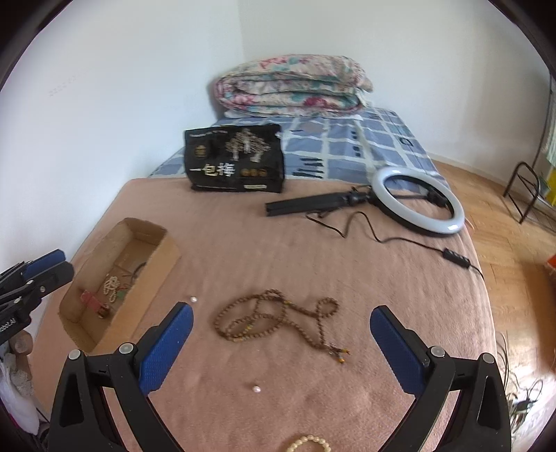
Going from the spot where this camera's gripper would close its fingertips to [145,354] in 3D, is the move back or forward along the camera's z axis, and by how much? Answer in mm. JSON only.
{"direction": "back", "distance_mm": 68}

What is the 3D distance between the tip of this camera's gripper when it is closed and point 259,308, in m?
0.177

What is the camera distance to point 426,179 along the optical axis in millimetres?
470

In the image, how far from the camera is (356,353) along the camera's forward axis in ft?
0.778

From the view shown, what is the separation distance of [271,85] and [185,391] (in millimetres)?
1107

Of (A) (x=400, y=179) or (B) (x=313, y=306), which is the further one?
(A) (x=400, y=179)

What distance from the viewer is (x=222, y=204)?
45.4 cm

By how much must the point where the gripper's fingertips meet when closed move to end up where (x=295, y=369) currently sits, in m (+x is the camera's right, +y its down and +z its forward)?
(0.019, 0.123, 0.102)

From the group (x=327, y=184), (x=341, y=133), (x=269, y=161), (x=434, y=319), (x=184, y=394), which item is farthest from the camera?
(x=341, y=133)

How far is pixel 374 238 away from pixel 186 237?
35.7cm

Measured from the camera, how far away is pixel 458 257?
302mm

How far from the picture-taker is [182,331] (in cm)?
9.2

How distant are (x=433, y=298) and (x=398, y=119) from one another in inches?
43.94

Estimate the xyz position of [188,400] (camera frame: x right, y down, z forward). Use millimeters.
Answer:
(-119, 207, 203)

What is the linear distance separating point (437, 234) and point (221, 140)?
50.0 cm

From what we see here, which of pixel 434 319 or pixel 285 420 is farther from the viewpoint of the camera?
pixel 434 319

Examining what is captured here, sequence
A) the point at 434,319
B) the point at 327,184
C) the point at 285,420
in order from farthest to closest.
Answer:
the point at 327,184, the point at 434,319, the point at 285,420

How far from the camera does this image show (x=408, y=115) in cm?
107.3

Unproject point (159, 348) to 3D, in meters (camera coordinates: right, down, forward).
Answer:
(-0.049, 0.044, 0.070)

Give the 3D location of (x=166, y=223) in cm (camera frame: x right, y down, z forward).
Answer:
(-25.4, -4.0, 43.0)

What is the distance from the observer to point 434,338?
226 mm

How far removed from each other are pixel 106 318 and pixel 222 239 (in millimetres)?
278

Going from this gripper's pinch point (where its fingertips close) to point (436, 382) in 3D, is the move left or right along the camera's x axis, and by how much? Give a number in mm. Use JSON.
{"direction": "right", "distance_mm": 52}

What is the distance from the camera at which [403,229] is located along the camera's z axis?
0.371 m

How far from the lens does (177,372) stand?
0.229 metres

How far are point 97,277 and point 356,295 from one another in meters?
0.489
